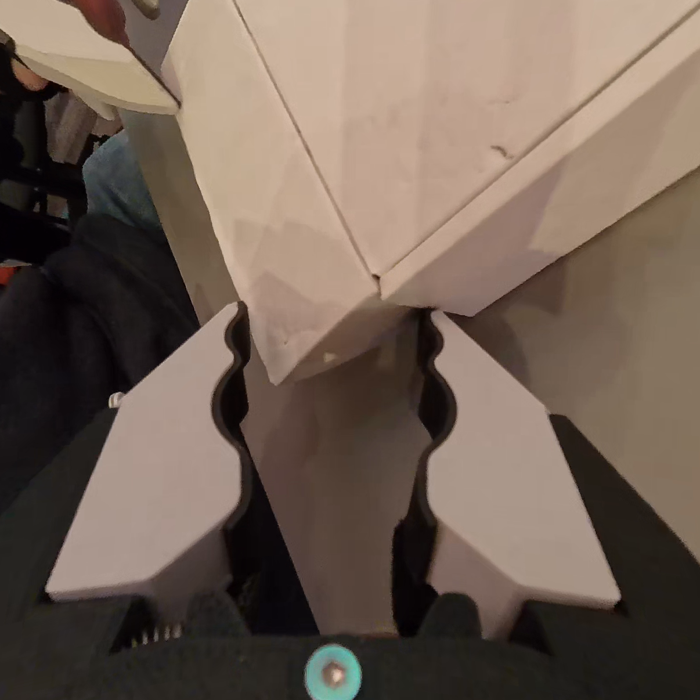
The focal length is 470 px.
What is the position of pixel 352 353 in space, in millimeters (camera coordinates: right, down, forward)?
(1, 1, 149)

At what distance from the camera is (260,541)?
229 millimetres

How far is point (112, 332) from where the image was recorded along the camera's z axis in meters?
0.279

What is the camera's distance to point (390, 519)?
0.575 feet

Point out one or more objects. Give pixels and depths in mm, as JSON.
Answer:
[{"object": "box", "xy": [468, 9], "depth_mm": 100}]

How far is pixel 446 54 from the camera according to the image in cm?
10.3

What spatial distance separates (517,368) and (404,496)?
0.205 feet

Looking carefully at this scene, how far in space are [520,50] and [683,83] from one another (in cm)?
2.9

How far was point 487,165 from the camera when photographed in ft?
0.321

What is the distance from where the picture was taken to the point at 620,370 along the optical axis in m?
0.131

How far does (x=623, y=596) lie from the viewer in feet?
0.205

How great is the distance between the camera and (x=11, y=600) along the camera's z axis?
5.8 centimetres

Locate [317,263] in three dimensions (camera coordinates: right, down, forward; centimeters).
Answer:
(-0.9, -2.4, 13.0)

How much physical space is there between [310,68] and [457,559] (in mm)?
129

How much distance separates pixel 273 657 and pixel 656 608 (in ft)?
0.160
